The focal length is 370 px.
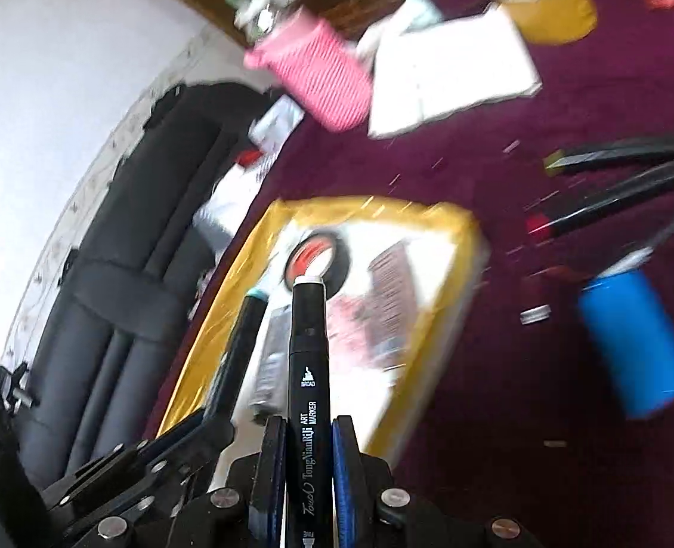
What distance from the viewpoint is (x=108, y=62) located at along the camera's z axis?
1.135 m

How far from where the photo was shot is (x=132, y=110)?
1227 millimetres

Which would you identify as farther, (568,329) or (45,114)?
(45,114)

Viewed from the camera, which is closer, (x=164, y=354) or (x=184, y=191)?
(x=164, y=354)

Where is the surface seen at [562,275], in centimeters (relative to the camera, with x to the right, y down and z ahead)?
(12.9, -0.4, 18.2)

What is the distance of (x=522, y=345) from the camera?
0.583ft

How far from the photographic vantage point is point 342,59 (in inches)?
13.69

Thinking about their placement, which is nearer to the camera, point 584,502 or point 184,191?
point 584,502

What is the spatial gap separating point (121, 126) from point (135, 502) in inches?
59.01

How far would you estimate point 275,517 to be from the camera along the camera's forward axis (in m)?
0.070

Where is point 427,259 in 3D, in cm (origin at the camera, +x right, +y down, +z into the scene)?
(6.0, -1.0, 23.7)

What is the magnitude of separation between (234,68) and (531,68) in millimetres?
1602

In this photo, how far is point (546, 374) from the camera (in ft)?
0.530

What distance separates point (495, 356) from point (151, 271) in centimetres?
109.8

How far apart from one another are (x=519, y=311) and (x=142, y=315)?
108.4cm

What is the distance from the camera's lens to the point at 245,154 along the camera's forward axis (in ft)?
3.904

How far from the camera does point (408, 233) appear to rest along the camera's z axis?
25.0cm

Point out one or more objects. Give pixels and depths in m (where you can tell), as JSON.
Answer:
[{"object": "blue cylinder", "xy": [636, 344]}, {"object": "white-capped art marker", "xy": [309, 409], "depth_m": 0.113}]
